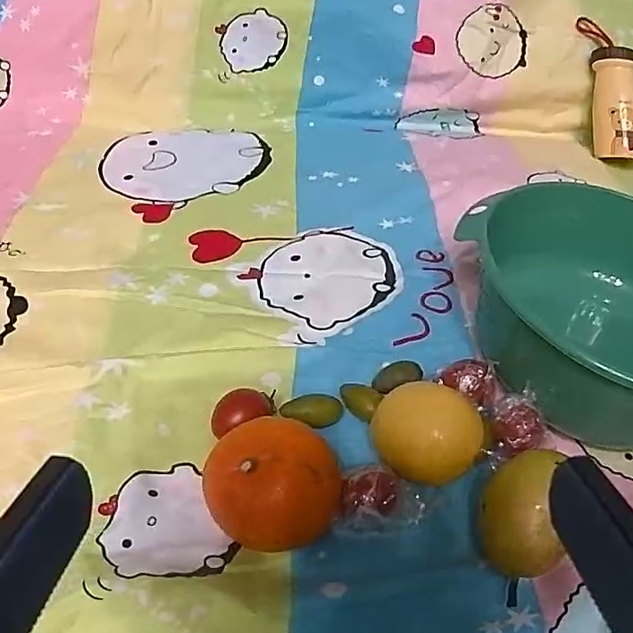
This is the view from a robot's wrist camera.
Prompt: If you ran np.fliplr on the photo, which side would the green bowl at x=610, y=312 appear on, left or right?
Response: Left.

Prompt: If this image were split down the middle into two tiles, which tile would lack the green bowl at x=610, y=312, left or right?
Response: Left.

